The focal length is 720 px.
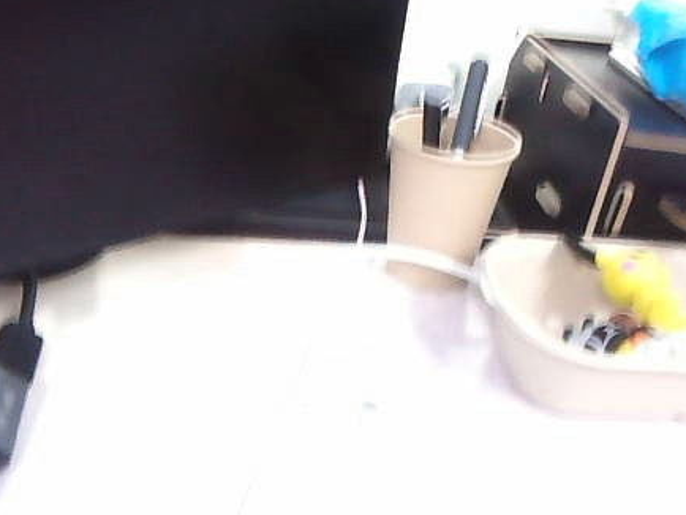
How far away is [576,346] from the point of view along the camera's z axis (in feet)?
1.235

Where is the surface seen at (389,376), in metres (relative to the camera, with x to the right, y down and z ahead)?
(0.023, 0.060, 0.361)

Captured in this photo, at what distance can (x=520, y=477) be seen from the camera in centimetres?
31.2

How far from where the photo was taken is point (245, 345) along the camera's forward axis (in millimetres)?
369

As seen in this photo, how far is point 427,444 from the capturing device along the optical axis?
323mm

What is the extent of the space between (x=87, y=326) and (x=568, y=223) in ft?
0.922

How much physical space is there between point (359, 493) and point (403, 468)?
2.5 cm

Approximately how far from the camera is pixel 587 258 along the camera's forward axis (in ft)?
1.268

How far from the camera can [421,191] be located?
1.316 feet

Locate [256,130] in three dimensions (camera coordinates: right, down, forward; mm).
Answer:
(-45, -66, 373)

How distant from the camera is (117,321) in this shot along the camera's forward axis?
374mm

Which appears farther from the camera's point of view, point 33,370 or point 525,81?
point 525,81

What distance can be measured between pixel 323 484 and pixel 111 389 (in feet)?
0.359

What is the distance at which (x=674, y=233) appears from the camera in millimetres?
413

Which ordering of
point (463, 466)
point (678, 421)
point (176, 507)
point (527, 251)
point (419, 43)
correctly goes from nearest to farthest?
point (176, 507) < point (463, 466) < point (678, 421) < point (527, 251) < point (419, 43)

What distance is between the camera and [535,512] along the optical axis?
296 millimetres

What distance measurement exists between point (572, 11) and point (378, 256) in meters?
0.296

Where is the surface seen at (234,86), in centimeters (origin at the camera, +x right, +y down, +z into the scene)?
(-5.3, -8.3, 34.9)

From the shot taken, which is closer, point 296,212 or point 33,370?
point 33,370

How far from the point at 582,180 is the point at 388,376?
0.168m

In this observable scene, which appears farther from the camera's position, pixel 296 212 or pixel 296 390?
pixel 296 212

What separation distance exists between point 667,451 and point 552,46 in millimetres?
292

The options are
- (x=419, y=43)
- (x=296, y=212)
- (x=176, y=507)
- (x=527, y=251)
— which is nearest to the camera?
(x=176, y=507)
